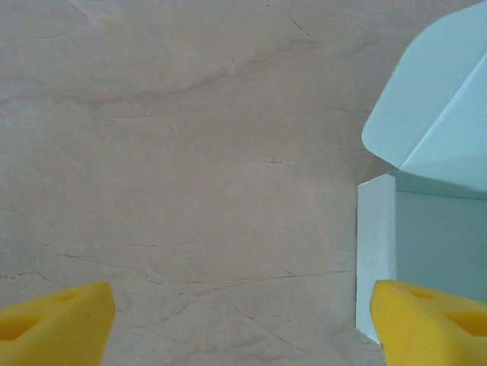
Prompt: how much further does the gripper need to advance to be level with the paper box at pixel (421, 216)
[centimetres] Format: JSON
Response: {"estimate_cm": 12.1}

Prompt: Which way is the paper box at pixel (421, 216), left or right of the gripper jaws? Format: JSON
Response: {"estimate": "right"}

